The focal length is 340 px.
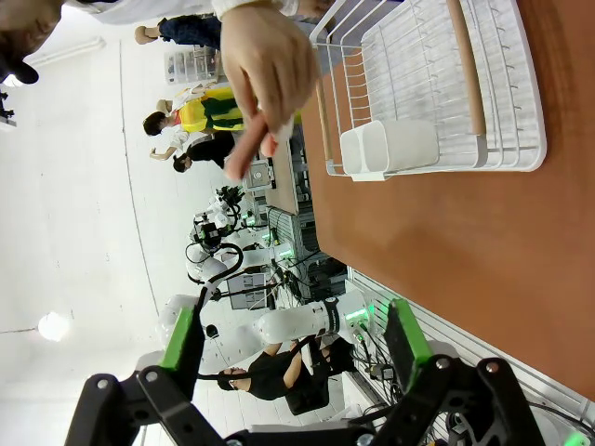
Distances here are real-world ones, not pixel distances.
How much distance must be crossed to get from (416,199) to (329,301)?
2.036 ft

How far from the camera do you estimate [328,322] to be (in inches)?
44.33

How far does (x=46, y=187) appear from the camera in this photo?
4285 millimetres

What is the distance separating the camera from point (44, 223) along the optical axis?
14.115ft

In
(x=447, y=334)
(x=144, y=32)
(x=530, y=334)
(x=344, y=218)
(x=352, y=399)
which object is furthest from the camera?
(x=144, y=32)

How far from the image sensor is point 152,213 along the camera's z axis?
4.925 meters

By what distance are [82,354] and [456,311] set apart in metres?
5.700

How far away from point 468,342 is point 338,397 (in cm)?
273.9

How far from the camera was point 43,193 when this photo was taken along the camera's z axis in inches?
168.05

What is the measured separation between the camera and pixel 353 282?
1231 mm

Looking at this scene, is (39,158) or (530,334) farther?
(39,158)

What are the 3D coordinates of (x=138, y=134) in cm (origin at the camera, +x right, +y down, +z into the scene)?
(-253.1, -150.4, 480.5)

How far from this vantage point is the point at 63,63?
4087mm

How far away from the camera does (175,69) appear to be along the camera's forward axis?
194.46 inches

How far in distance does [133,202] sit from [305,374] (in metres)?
3.778

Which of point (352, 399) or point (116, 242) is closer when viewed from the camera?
point (352, 399)

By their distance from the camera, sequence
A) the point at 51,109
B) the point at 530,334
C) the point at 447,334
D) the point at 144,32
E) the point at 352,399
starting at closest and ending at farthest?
the point at 530,334, the point at 447,334, the point at 352,399, the point at 144,32, the point at 51,109

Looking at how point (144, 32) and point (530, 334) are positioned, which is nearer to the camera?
point (530, 334)

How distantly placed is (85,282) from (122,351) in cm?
127.9

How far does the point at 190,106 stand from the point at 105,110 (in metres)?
2.860

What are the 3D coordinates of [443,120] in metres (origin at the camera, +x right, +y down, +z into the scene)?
(0.241, -0.180, 0.505)

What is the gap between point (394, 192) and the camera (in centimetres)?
71.5

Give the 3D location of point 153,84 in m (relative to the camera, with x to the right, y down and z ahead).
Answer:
(-2.357, -2.362, 4.804)
